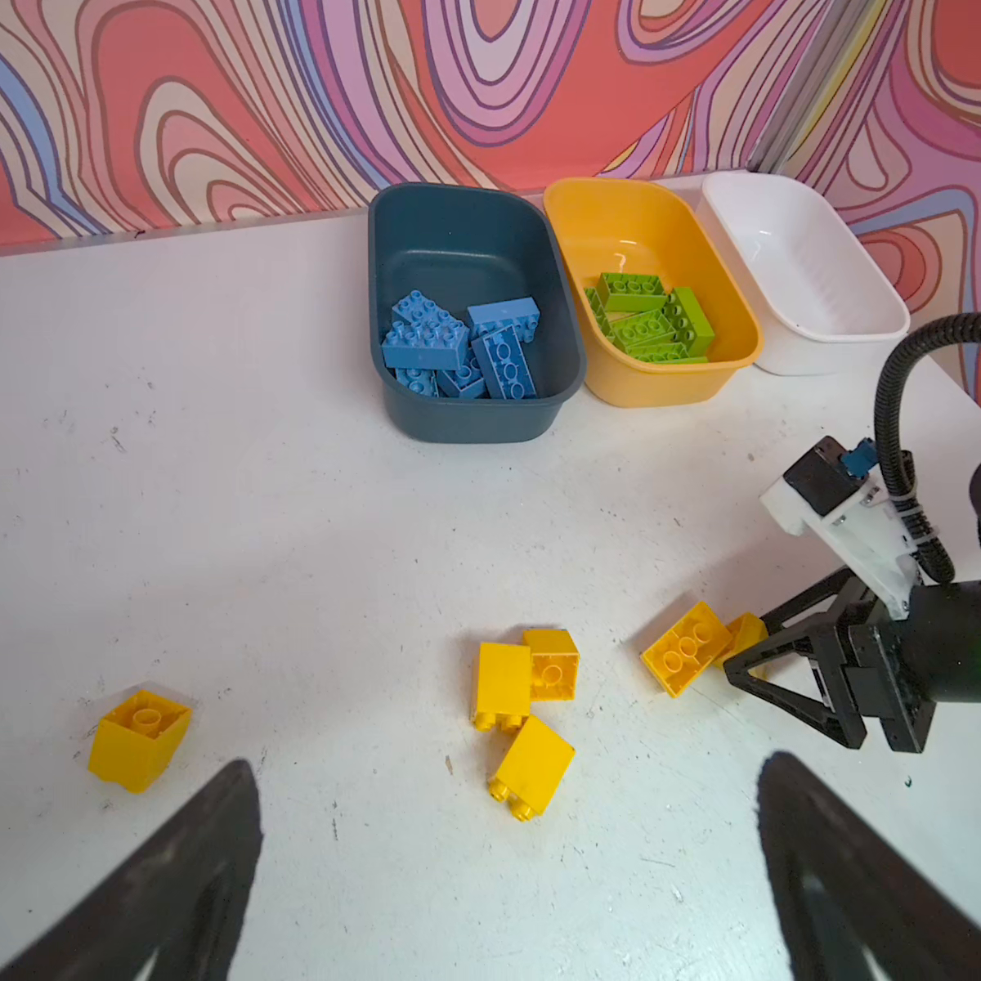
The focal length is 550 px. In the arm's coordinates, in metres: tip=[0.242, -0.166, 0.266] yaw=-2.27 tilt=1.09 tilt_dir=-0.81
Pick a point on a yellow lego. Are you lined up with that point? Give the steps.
Yellow lego: pixel (140, 733)
Where the gripper would land if lowered straight down: (405, 864)
Offset right in the picture ≈ -0.142 m
Offset up in the picture ≈ 0.052 m
Picture right, in the arm's axes = (cos(yaw), sin(yaw)) = (cos(-2.27), sin(-2.27)) = (-0.644, -0.765)
Picture up, in the arm's axes = (-sin(yaw), cos(yaw)) = (0.765, -0.644)
Move = offset right · picture right + offset up · picture up = -0.142 · (-0.644, -0.765) + 0.052 · (0.765, -0.644) = (0.131, 0.075) m
Goal = tip + move = (0.242, -0.166) + (0.131, 0.075) = (0.373, -0.091) m
Distance to move = √(0.131² + 0.075²) = 0.151 m
Lined up (within 0.02 m)? 0.151 ≥ 0.02, so no
